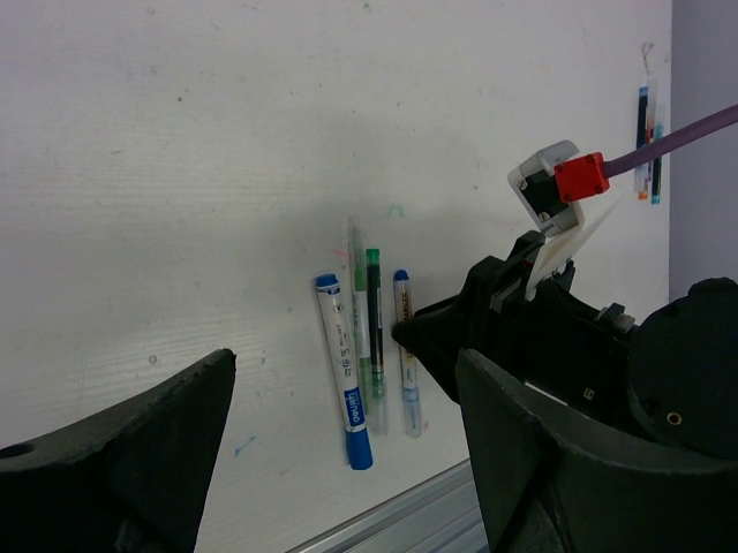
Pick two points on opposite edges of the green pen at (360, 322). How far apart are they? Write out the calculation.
Actual size ≈ 13.7 cm
Edges: (355, 225), (366, 412)
Size in pixels = √((366 - 355)² + (412 - 225)²) = 187 px
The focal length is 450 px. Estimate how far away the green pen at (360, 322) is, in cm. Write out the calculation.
Depth = focal length × actual size / size in pixels = 450 × 13.7 / 187 = 33.0 cm
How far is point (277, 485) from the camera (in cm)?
29.2
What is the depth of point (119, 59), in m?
0.225
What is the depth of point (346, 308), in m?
0.319
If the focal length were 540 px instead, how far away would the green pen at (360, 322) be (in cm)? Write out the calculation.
Depth = focal length × actual size / size in pixels = 540 × 13.7 / 187 = 39.6 cm
